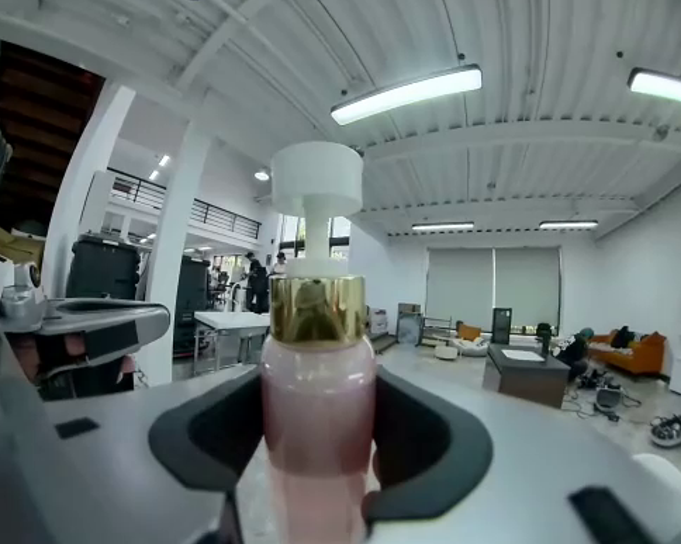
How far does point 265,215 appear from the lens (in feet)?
29.625

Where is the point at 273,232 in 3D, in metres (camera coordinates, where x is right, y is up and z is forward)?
(-2.854, 1.690, 8.695)

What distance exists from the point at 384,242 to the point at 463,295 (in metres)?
2.671

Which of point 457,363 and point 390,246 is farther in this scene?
point 390,246

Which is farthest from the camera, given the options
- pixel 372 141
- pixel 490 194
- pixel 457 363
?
pixel 457 363

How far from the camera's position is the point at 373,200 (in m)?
3.987

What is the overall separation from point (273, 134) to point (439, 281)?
5.424 metres

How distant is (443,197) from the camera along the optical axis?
3559mm

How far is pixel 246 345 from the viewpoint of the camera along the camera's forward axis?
7.214 ft

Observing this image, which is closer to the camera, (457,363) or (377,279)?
(457,363)

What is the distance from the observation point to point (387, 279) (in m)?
6.350

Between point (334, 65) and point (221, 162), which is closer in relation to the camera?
point (334, 65)

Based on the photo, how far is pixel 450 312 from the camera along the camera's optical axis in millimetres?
5533

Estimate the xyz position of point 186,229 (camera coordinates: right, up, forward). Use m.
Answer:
(-1.316, 0.357, 1.526)

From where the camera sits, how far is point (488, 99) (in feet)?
4.684

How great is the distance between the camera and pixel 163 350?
1420mm

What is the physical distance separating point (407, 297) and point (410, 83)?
5457 millimetres

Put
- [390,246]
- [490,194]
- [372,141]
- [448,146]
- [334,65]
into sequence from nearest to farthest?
1. [334,65]
2. [448,146]
3. [372,141]
4. [490,194]
5. [390,246]

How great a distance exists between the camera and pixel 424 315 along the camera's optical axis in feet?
19.074

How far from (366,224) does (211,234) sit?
19.820 feet

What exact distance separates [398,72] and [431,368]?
4069mm

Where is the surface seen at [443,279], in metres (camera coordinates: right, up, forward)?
(2.902, -0.210, 5.728)

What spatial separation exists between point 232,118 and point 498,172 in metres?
3.529
